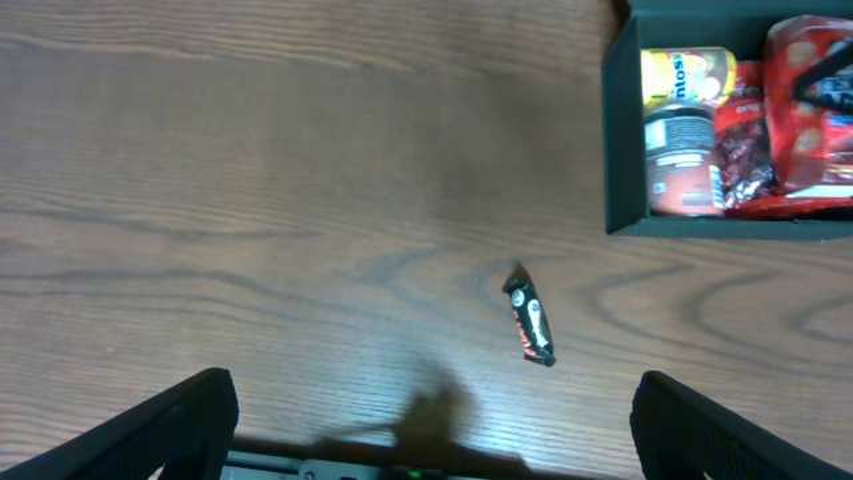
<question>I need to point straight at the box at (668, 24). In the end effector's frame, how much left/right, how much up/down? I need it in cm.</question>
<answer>20.7 cm right, 7.6 cm up</answer>
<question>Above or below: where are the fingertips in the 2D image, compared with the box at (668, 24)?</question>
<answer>below</answer>
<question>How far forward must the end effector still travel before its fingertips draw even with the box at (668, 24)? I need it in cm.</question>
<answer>about 34.6 cm</answer>
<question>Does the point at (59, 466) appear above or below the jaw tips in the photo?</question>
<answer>below</answer>
